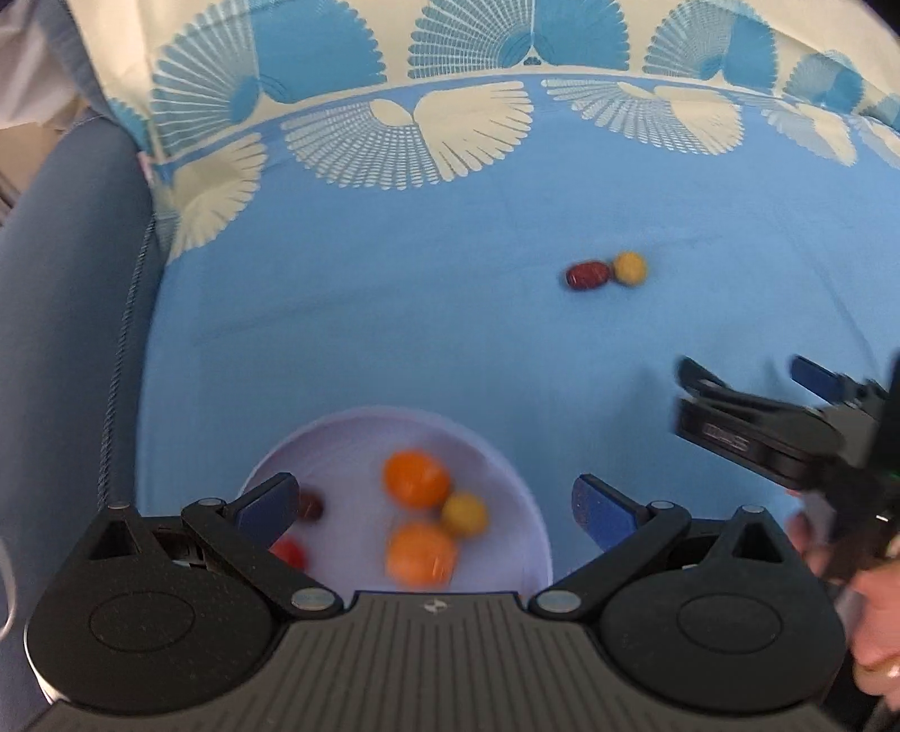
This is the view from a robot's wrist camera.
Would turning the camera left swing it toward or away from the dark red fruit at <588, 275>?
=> away from
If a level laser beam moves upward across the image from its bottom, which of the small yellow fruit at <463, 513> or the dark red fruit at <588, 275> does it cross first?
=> the small yellow fruit
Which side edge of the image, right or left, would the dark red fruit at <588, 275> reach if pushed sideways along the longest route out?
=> left
